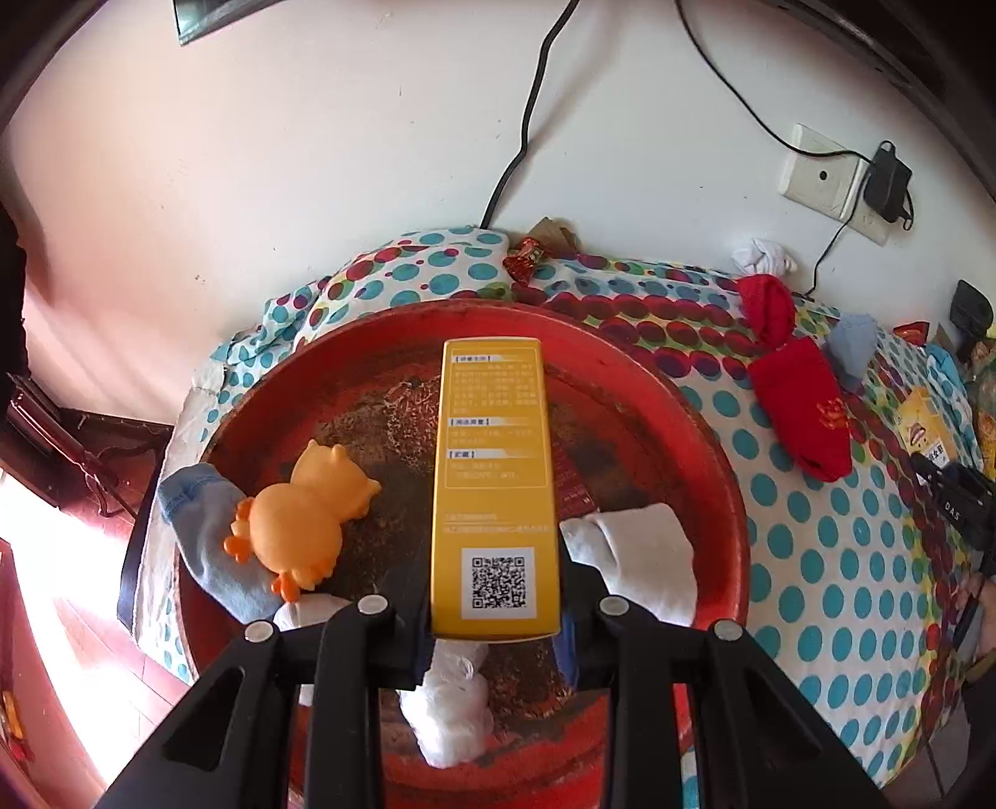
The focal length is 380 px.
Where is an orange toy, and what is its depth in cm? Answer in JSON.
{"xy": [292, 523], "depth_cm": 15.9}
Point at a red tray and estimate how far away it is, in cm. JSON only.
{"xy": [638, 445], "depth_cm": 23.4}
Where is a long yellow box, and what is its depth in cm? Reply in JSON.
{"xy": [496, 577], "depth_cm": 8.2}
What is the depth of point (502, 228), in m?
0.351
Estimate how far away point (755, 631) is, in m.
0.163
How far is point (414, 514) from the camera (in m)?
0.216
